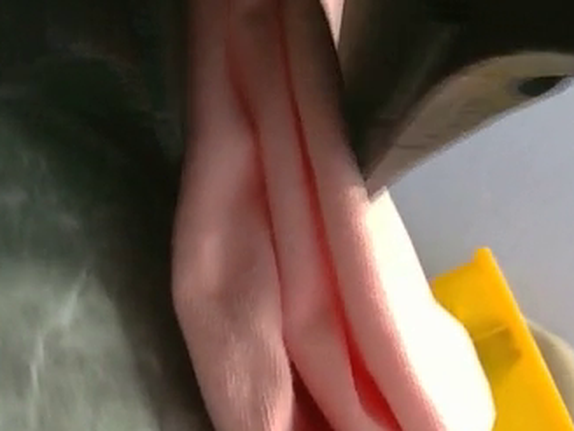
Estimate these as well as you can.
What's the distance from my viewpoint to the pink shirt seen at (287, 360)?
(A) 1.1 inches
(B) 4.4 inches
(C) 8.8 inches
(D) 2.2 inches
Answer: (B) 4.4 inches
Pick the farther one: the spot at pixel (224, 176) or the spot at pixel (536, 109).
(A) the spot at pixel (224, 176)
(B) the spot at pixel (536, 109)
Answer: (B) the spot at pixel (536, 109)
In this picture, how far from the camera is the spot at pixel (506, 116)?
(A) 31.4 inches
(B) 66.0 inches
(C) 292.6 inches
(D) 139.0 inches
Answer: (A) 31.4 inches
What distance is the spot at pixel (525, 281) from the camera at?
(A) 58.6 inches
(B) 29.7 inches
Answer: (B) 29.7 inches
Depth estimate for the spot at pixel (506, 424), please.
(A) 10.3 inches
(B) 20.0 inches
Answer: (B) 20.0 inches
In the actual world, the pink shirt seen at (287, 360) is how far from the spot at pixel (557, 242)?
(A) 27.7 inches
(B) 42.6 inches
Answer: (A) 27.7 inches
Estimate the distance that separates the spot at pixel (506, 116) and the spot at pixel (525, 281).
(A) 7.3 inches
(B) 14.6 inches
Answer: (A) 7.3 inches
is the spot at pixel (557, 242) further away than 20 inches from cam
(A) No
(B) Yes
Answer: (B) Yes
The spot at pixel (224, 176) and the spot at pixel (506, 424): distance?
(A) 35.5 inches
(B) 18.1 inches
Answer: (B) 18.1 inches
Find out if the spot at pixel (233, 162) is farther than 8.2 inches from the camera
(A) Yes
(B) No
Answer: (B) No
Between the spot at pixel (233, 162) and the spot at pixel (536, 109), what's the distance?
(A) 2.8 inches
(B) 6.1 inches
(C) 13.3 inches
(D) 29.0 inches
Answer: (D) 29.0 inches
